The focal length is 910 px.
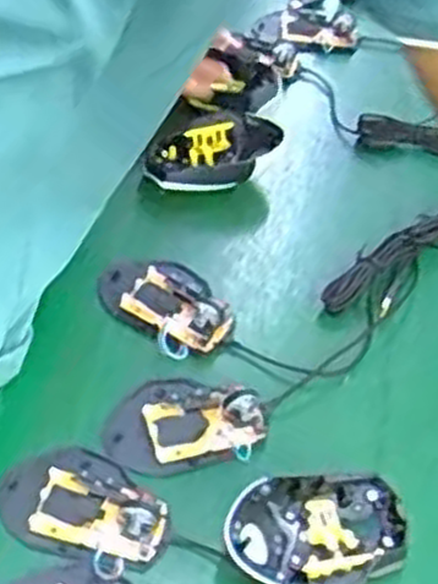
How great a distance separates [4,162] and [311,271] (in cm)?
30.5

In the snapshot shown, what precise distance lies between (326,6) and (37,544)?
664 millimetres

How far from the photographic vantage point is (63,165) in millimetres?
544

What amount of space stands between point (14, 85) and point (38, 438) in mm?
266

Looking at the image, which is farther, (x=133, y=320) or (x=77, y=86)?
(x=133, y=320)

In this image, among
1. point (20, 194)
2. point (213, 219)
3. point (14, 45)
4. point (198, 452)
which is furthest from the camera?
point (213, 219)

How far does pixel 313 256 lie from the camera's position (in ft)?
2.432

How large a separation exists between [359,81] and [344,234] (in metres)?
0.216

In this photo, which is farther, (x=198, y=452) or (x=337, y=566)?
(x=198, y=452)

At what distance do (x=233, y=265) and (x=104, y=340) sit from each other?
13.3 cm

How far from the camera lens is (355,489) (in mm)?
579

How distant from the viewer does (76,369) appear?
2.152ft

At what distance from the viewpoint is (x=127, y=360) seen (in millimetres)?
663

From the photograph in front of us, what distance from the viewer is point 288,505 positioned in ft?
1.883

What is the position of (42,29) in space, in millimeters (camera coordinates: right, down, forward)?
(-83, -124, 424)

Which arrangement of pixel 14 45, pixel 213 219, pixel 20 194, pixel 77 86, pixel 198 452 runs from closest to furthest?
pixel 14 45 < pixel 77 86 < pixel 20 194 < pixel 198 452 < pixel 213 219

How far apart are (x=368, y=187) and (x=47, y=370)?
33.6cm

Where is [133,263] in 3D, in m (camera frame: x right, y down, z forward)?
(-0.067, -0.022, 0.716)

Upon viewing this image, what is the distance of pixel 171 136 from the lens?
2.629ft

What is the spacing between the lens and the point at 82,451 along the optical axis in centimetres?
60.8

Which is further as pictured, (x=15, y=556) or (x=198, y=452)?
(x=198, y=452)

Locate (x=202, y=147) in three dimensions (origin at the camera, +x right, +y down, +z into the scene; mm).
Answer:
(-15, -126, 791)

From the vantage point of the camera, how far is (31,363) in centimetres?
65.4
